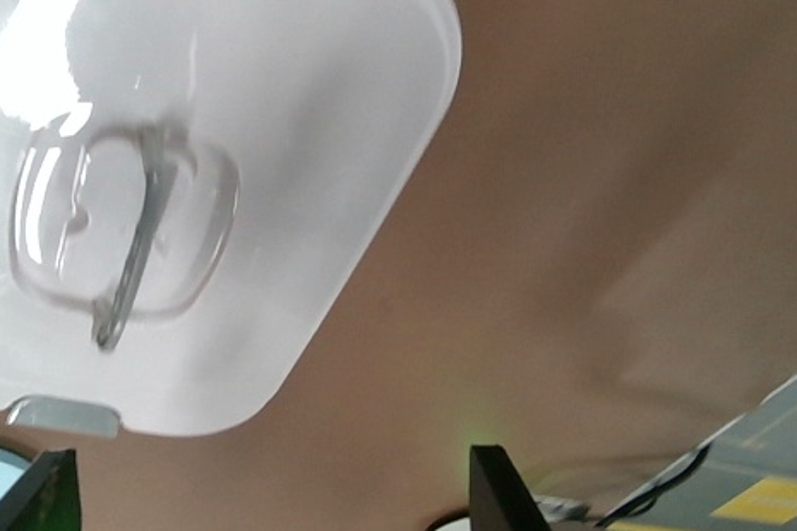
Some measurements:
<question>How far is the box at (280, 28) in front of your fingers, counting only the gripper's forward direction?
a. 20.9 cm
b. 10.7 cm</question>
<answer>b. 10.7 cm</answer>
